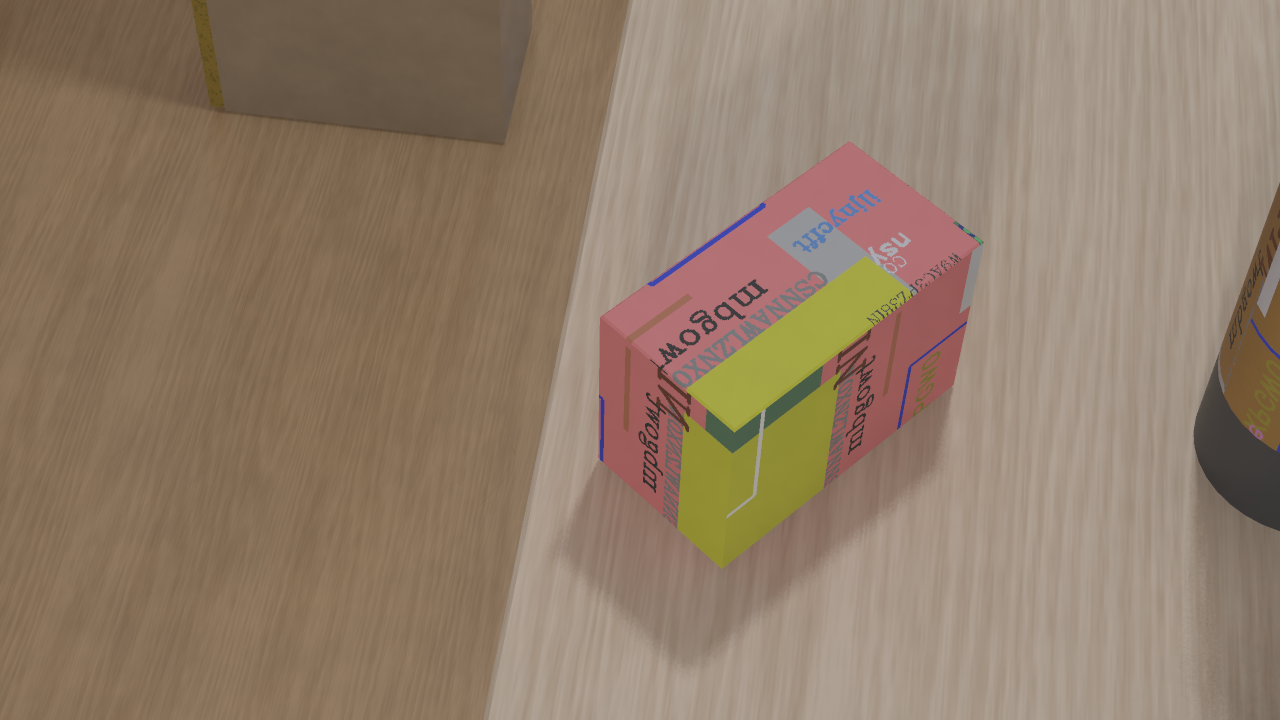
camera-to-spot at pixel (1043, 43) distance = 0.94 metres
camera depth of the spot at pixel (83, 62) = 2.19 metres
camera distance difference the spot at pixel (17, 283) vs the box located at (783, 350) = 1.28 metres
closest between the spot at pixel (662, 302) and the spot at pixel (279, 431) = The spot at pixel (662, 302)
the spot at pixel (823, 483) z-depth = 0.80 metres
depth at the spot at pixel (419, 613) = 1.82 metres
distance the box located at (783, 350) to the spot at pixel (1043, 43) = 0.27 metres
